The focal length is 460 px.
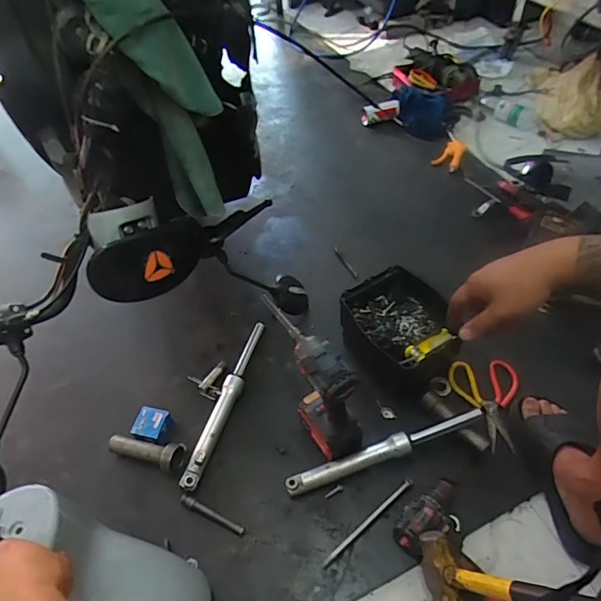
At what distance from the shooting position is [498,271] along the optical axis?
543 millimetres

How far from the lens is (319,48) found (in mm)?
2132

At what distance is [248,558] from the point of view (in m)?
0.787

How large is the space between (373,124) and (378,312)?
97.8 centimetres

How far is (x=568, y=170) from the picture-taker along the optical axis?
50.27 inches

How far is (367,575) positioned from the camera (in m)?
0.774

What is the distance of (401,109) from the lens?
68.63 inches

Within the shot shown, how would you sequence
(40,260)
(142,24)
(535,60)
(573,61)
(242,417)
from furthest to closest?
(535,60) → (573,61) → (40,260) → (242,417) → (142,24)

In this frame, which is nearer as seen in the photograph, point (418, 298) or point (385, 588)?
point (385, 588)

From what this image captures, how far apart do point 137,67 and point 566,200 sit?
1.080 metres

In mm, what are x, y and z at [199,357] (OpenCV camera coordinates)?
(-233, 130, 1058)

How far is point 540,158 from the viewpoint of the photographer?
1356mm

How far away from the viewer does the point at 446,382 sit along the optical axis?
0.998 m

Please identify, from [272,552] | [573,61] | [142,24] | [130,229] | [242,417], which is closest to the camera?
[142,24]

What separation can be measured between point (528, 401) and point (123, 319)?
876mm

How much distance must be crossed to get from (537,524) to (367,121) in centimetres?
139.8

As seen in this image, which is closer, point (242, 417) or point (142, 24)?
point (142, 24)

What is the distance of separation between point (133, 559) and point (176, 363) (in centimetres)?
42.3

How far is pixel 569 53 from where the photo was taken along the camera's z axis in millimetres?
2116

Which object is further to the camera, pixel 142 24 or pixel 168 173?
pixel 168 173

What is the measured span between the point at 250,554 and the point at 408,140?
1.417 metres

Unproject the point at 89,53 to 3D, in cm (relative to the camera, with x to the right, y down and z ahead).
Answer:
(-27.1, -31.8, 59.1)

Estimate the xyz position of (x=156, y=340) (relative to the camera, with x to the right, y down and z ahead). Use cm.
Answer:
(-32.8, 9.2, 104.6)
